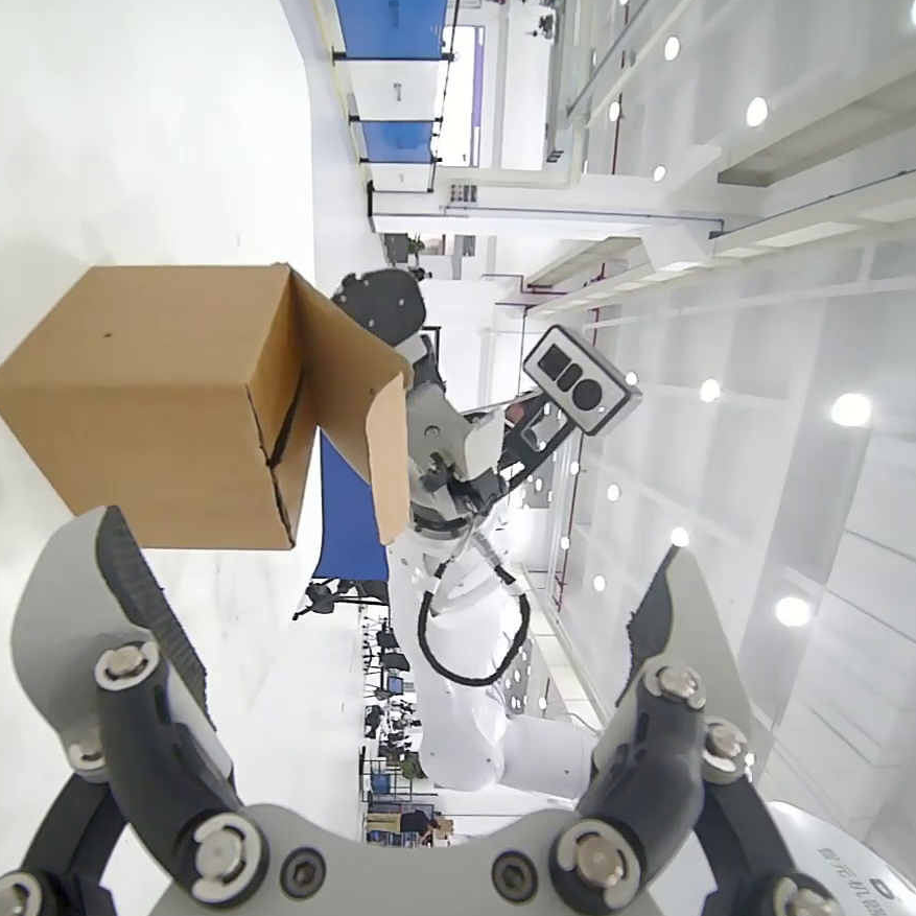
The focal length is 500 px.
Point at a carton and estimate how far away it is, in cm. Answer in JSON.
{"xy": [153, 403], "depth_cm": 14.6}
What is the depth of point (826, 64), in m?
3.063
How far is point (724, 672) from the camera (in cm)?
8.2
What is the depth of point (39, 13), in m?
0.149
